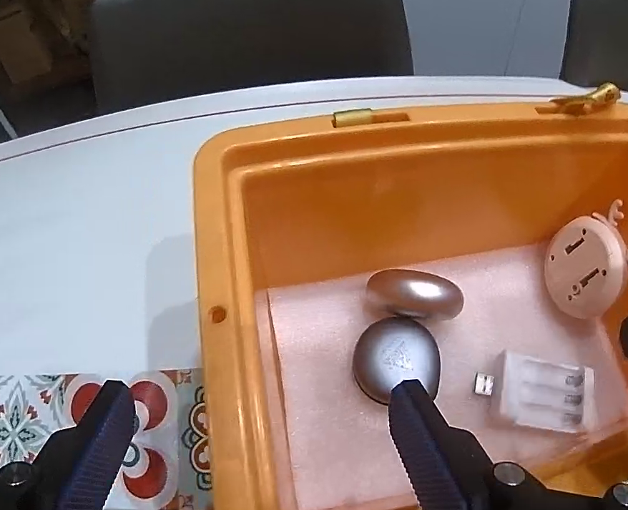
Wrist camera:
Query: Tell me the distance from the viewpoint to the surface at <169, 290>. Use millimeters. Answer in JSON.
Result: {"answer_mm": 328}
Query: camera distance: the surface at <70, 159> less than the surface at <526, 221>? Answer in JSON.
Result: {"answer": false}
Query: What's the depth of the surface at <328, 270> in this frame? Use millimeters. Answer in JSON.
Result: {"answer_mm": 301}
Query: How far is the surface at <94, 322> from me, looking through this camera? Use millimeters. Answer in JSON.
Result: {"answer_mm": 312}
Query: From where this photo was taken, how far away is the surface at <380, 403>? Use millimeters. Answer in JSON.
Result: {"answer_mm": 259}
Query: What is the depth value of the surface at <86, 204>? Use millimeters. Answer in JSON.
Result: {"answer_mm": 376}
